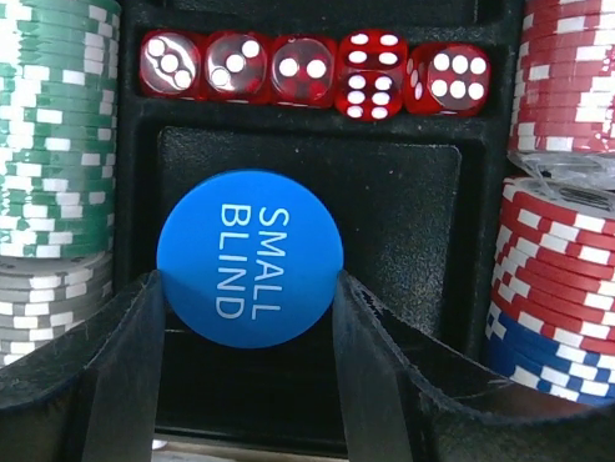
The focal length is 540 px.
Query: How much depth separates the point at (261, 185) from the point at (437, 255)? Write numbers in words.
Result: one inch
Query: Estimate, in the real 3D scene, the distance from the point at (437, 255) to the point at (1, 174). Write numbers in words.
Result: five inches
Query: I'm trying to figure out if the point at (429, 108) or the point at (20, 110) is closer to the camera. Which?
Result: the point at (20, 110)
